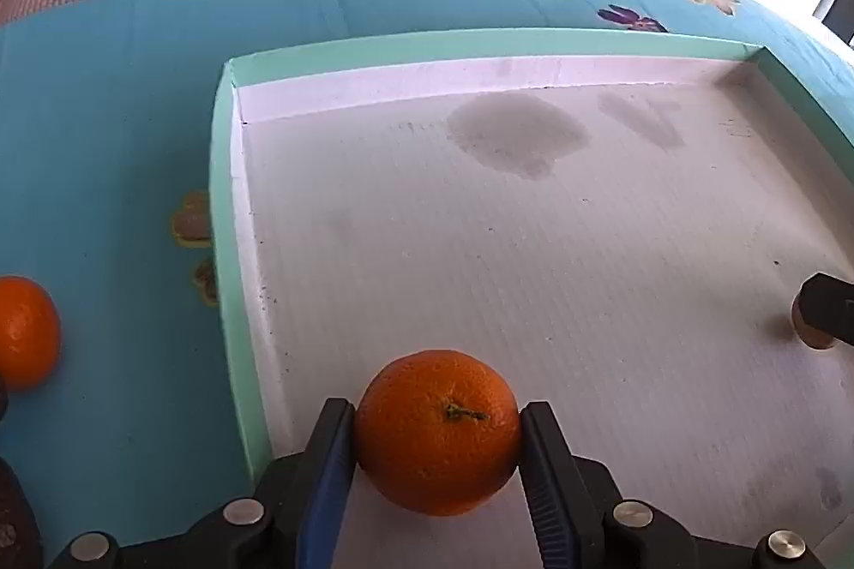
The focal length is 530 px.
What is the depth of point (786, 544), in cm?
6.2
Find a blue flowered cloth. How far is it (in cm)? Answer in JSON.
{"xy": [47, 148], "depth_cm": 18.4}
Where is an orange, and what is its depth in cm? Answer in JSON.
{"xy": [438, 430], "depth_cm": 10.6}
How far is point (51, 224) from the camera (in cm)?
16.4
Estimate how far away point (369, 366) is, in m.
0.149
